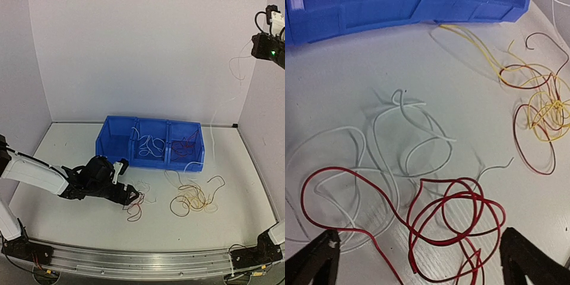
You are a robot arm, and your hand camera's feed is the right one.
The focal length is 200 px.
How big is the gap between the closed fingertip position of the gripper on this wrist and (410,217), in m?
0.055

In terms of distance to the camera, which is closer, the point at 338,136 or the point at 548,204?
the point at 338,136

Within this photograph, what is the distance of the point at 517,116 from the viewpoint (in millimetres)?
228

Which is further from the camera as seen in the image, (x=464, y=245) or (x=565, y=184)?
(x=565, y=184)

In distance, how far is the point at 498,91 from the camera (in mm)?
226

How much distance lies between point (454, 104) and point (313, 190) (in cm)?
14.6

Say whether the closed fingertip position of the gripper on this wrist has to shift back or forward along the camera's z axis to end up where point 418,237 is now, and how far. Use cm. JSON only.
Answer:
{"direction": "forward", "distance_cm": 4.8}

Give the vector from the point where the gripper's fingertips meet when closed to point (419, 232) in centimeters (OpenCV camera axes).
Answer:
(-0.2, 1.8, 5.1)

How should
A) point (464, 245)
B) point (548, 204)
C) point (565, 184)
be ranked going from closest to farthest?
1. point (464, 245)
2. point (548, 204)
3. point (565, 184)

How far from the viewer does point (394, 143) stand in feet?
0.521

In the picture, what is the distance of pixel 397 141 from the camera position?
0.525 ft

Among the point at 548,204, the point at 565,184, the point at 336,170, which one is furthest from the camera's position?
the point at 565,184

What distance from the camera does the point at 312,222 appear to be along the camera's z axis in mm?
118

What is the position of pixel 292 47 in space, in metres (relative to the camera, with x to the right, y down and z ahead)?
(-0.123, -0.087, 0.143)

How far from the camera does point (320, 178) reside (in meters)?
0.129

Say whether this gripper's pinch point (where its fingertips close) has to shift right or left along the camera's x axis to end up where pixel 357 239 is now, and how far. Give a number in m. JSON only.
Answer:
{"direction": "left", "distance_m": 0.046}

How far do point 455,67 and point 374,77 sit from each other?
0.091m

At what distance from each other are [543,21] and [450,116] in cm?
44.2

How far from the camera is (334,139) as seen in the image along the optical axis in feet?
0.461

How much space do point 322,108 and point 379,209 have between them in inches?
3.51

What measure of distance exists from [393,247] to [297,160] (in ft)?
0.314

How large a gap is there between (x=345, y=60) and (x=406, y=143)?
0.304 feet

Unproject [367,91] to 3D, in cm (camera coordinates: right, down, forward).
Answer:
(-5.0, -4.3, 16.2)

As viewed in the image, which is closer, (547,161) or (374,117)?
(374,117)

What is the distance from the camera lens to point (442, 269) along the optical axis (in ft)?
0.473

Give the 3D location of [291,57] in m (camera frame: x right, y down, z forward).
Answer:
(-0.121, -0.075, 0.140)

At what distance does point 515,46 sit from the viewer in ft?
0.920
